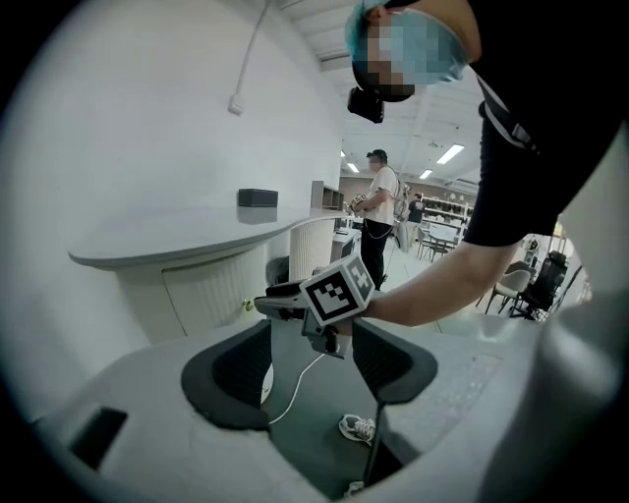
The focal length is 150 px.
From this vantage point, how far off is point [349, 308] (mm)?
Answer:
174 mm
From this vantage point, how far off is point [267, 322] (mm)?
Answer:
85 mm
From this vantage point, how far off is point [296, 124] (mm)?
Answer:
1049 mm
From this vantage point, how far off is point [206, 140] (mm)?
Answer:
508 mm
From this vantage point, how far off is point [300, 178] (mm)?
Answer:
1312 mm
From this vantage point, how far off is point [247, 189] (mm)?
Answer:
735 mm
